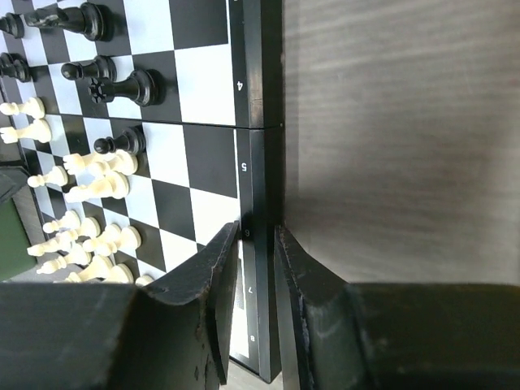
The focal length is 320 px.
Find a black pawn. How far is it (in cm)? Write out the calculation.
Pixel: (101, 67)
Endpoints: (62, 67), (115, 68)
Apparent size = √((115 − 62)² + (68 − 67)²) = 53 px
True size ≈ 2.6 cm
Depth = focal length × true size / apparent size = 320 × 2.6 / 53 = 15.7 cm
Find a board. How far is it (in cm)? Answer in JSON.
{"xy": [192, 184], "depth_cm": 16.6}
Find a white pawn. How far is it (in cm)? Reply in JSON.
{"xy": [38, 130], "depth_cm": 24.0}
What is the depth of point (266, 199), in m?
0.141
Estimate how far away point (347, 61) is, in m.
0.115
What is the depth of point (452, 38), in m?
0.095
